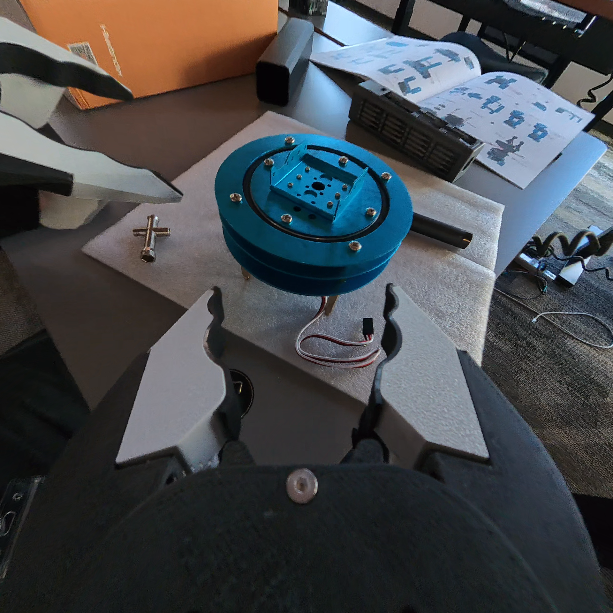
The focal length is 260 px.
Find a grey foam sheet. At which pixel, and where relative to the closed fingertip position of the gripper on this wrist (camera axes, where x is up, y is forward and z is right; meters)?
(441,298), offset (-0.006, 0.068, 0.118)

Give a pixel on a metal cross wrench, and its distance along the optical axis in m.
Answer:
(149, 235), 0.206 m

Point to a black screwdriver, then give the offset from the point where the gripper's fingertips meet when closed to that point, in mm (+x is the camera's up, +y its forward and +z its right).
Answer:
(441, 230), offset (59, 91, 130)

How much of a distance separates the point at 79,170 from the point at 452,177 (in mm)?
348

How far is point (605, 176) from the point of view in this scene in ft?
5.809

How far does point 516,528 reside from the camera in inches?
1.87

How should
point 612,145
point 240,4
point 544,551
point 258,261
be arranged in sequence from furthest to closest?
point 612,145 > point 240,4 > point 258,261 > point 544,551

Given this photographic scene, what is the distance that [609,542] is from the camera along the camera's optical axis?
1.198ft

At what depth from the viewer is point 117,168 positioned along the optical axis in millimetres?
149

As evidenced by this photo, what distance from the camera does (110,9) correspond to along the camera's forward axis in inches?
9.78

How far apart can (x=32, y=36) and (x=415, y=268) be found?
29.6cm

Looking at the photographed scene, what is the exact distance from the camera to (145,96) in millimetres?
315

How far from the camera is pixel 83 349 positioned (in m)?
0.169

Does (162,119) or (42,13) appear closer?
(42,13)

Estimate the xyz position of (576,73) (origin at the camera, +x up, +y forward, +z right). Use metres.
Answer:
(1.830, 2.023, 2.121)

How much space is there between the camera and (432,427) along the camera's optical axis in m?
0.064

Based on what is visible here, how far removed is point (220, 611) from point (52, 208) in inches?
8.39

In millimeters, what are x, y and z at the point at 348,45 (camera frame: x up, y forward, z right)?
(503, 495, 81)

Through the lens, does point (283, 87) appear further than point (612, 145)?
No

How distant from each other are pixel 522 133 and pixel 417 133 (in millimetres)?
202
